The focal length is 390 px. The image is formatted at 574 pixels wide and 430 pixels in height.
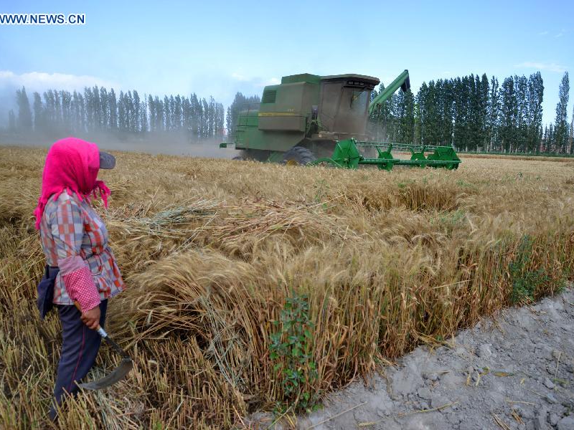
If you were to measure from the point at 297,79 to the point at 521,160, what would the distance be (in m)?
25.9

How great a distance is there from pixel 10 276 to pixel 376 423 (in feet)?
10.2

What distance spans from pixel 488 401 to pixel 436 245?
1.32 meters

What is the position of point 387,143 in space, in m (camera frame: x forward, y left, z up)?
(11.07, -2.83, 2.02)

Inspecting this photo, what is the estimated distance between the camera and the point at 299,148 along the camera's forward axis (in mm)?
11666

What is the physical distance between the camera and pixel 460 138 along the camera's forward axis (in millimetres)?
57430

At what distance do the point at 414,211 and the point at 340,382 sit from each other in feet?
11.4

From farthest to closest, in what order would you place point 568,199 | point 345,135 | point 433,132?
point 433,132 → point 345,135 → point 568,199

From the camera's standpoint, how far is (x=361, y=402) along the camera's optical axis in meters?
2.28

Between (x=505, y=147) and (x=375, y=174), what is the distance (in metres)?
61.9

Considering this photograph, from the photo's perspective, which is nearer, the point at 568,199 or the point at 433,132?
the point at 568,199

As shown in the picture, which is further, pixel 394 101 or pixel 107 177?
pixel 394 101

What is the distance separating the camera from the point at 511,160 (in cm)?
2872

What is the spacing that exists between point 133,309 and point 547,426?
246 centimetres

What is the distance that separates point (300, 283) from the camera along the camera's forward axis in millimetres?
2173

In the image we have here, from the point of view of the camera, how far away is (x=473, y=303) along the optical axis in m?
3.07

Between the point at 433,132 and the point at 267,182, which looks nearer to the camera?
the point at 267,182

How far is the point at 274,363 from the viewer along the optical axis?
2188 mm

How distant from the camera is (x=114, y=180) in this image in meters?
6.12

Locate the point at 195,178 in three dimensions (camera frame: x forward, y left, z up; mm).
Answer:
(7359, 1695, 673)

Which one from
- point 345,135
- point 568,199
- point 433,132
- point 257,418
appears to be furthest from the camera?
point 433,132

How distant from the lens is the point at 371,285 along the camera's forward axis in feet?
8.35

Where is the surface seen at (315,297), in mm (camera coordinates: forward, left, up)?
(2159, -156, -454)
